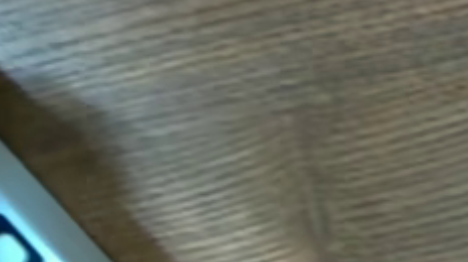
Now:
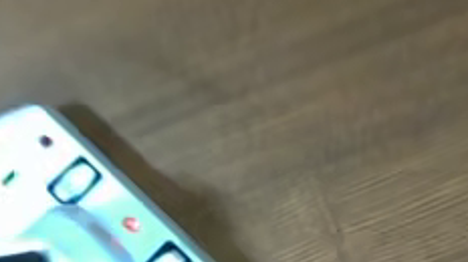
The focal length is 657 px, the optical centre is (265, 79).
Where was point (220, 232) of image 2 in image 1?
[107, 191]
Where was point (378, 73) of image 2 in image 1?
out of view
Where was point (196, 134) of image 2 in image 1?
[72, 1]
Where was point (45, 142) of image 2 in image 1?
out of view
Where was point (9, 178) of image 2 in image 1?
out of view
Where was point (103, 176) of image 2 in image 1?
out of view
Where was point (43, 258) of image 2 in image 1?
out of view
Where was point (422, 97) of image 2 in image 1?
out of view
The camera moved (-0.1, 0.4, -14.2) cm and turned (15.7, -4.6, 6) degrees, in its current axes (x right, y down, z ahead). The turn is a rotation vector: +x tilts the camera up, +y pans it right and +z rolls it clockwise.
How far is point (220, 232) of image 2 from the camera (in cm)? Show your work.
Match in image 1: (107, 191)
Lens distortion: small
Without the rotation = (107, 191) rotated by (-15.7, 4.6, -6) degrees = (173, 402)
Shift in y = 402 - 232 = 170 px
Pixels from centre = 402 - 79 = 323 px
Depth = (focal length * move down - pixels from centre * move ahead) / shift = (657 * 0.4 - 323 * (-14.2)) / 170 = (262.8 - (-4586.6)) / 170 = 4849.4 / 170 = 28.5 cm
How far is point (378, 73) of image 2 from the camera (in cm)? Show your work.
Match in image 1: out of view, so can't triangulate
Estimated depth: about 28.4 cm
